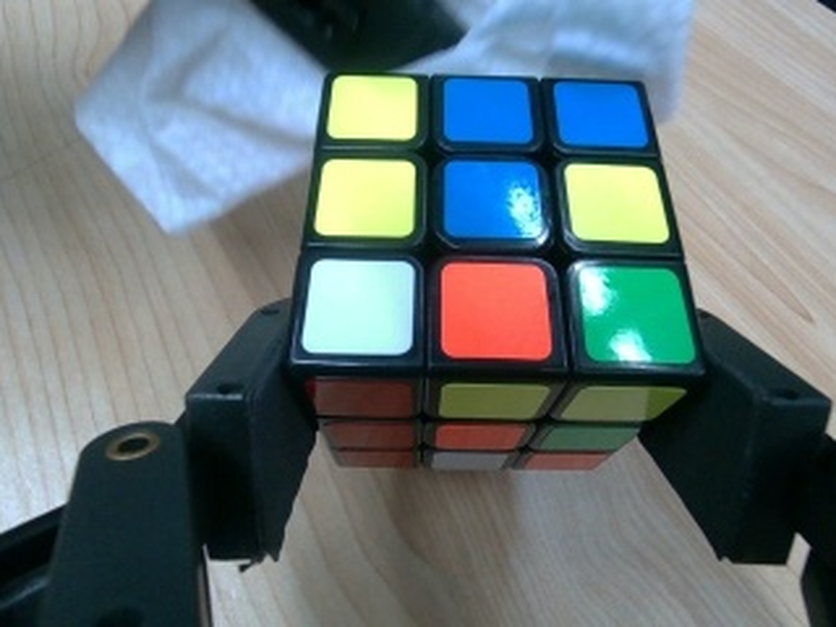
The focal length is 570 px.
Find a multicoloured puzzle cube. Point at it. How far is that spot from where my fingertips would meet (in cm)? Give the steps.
Where the fingertips would meet: pixel (464, 346), depth ≈ 11.2 cm
Multicoloured puzzle cube: pixel (495, 346), depth ≈ 6.5 cm
Ahead = object depth − fingertip depth = 6.5 − 11.2 = -4.7 cm
Right of the fingertips ≈ 0.0 cm
Down from the fingertips ≈ -0.3 cm
Total distance = √(ahead² + right² + down²) = √((-4.7)² + 0.0² + (-0.3)²) = 4.7 cm
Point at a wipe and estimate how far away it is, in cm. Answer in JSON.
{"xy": [194, 113], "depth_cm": 11.5}
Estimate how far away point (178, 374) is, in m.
0.159
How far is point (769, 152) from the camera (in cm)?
24.2
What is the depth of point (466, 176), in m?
0.077
